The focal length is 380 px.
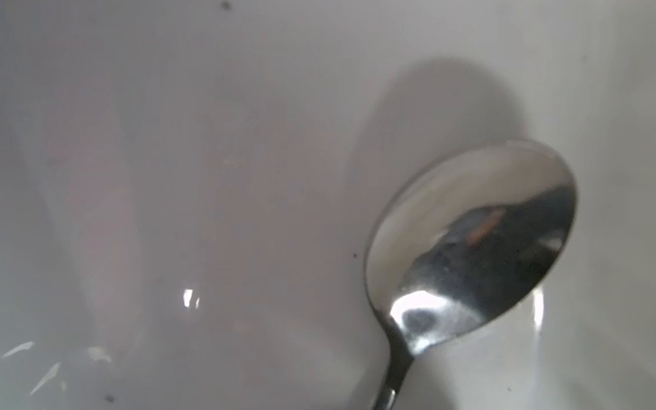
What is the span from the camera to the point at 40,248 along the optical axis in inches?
2.90

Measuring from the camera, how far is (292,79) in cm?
6.5

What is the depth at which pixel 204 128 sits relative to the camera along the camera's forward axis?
6.8cm

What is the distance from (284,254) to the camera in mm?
75

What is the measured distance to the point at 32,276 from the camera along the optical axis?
0.075 m

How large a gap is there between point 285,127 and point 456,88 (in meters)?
0.030

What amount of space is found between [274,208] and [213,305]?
23 millimetres

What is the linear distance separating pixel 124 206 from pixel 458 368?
7.5 centimetres

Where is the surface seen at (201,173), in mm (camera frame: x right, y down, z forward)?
(-21, -5, 70)

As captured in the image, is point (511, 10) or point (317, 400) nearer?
point (511, 10)

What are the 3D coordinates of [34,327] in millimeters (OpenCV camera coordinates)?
(-54, 22, 79)

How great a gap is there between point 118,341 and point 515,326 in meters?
0.084

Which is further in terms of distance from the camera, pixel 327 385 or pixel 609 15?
pixel 327 385

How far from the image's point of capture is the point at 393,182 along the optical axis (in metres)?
0.071

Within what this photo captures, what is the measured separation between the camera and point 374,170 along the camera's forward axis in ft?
0.230

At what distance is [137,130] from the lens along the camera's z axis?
0.068 metres

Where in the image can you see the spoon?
(471, 243)
